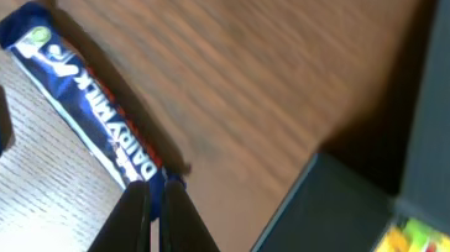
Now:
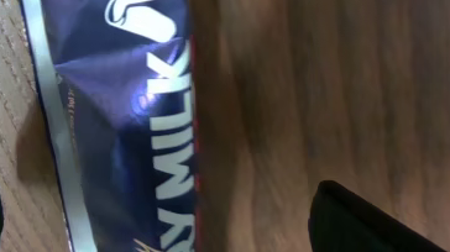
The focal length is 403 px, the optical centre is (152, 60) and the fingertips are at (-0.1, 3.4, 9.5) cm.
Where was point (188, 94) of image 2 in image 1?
[94, 83]
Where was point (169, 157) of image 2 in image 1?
[99, 105]
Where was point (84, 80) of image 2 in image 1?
[66, 99]
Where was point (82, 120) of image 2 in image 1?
[73, 113]
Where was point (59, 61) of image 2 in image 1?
[56, 98]
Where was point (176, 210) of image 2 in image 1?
[113, 122]
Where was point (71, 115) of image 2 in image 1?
[71, 114]
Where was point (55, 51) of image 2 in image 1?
[53, 96]
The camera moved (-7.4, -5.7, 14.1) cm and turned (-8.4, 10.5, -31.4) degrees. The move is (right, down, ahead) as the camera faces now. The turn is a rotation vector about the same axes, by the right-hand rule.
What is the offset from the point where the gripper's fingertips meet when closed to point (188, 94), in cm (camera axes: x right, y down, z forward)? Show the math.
Same point in image 1: (94, 83)
Lens distortion: small
Without the rotation = (94, 83) rotated by (8.4, -10.5, 31.4) degrees = (31, -30)
Shift in x = 31 − 188 = -157 px
Pixels from centre = 31 − 152 = -121 px
Depth = (focal length × move right − pixels from centre × move ahead) / shift = (403 × (-7.4) − (-121) × 14.1) / (-157) = (-2982.2 − (-1706.1)) / (-157) = -1276.1 / (-157) = 8.1 cm
Right of the camera = (x − centre x) × depth / focal length = (188 − 152) × 8.1 / 403 = 0.7 cm
Down from the camera = (y − centre y) × depth / focal length = (94 − 60) × 8.1 / 403 = 0.7 cm
From the fingertips = (right, down, depth) − fingertips = (0.7, 0.7, 8.1) − (-0.1, 3.4, 9.5) = (0.8, -2.7, -1.4) cm
Between the fingers? no
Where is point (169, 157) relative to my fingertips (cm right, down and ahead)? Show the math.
Same point in image 1: (99, 105)
Lens distortion: small
Without the rotation = (99, 105) rotated by (8.4, -10.5, 31.4) degrees = (24, -7)
Shift in y = -7 − 157 = -164 px
Pixels from centre = -7 − 60 = -67 px
Depth = (focal length × move down − pixels from centre × move ahead) / shift = (403 × (-5.7) − (-67) × 14.1) / (-164) = (-2297.1 − (-944.7)) / (-164) = -1352.4 / (-164) = 8.2 cm
Right of the camera = (x − centre x) × depth / focal length = (169 − 152) × 8.2 / 403 = 0.3 cm
Down from the camera = (y − centre y) × depth / focal length = (157 − 60) × 8.2 / 403 = 2.0 cm
From the fingertips = (right, down, depth) − fingertips = (0.3, 2.0, 8.2) − (-0.1, 3.4, 9.5) = (0.4, -1.4, -1.3) cm
Between the fingers? maybe
